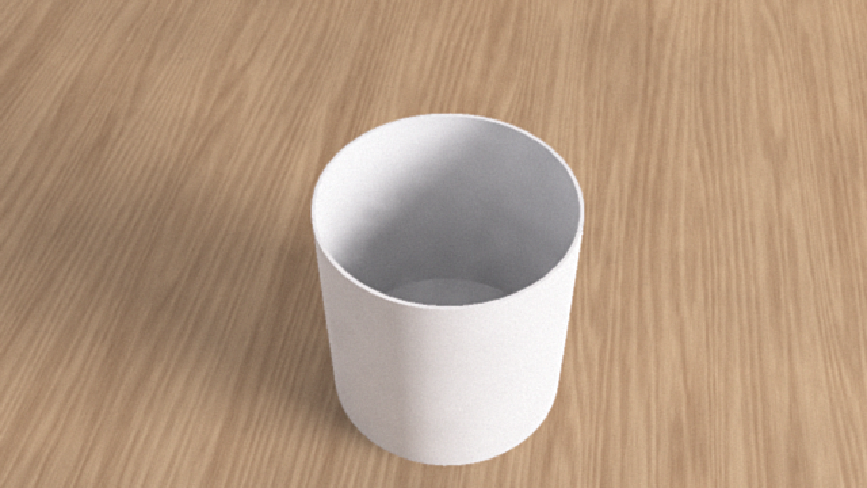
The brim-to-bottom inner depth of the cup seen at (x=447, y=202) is 0.075 m.
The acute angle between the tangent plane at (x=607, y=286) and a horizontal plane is 0°.
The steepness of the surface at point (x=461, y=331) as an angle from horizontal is 90°.
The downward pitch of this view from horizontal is 48°.
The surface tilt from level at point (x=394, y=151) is 90°.
